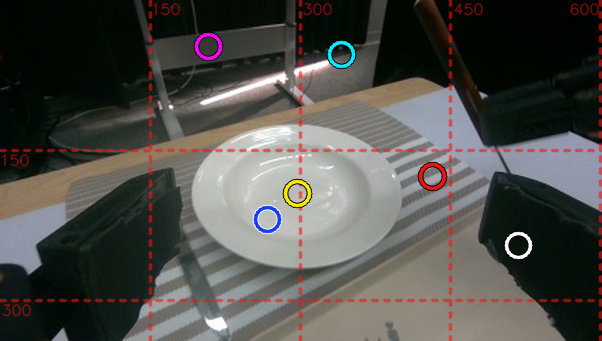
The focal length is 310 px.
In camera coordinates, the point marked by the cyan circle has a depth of 8 ft.
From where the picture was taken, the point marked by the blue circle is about 1 ft away.
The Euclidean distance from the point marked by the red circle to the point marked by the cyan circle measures 8 ft.
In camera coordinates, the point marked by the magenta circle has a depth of 5 ft.
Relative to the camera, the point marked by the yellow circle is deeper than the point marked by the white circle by 1 ft.
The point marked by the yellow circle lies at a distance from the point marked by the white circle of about 1 ft.
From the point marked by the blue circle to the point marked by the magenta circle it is 5 ft.
